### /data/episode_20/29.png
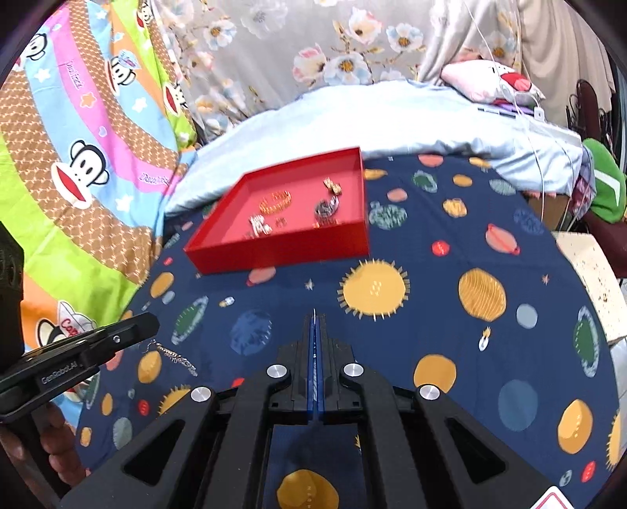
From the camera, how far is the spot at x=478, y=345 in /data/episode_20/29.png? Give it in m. 0.159 metres
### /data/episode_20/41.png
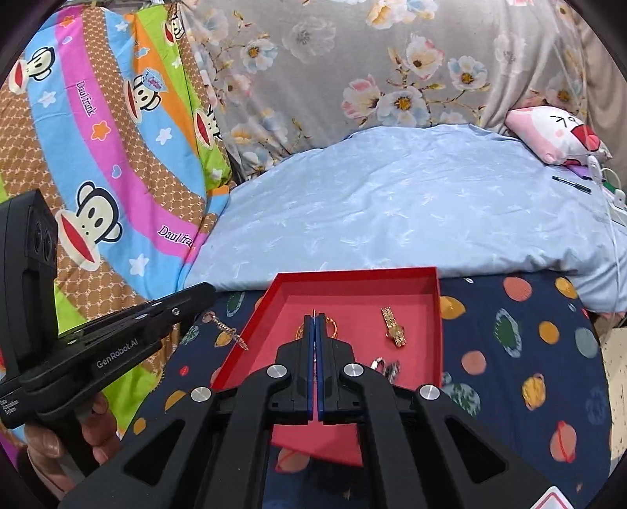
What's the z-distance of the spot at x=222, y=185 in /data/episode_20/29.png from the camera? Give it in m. 0.500 metres
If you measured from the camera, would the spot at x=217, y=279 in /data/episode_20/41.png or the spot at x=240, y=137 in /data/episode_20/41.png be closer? the spot at x=217, y=279 in /data/episode_20/41.png
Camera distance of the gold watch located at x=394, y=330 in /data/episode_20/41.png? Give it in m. 0.279 metres
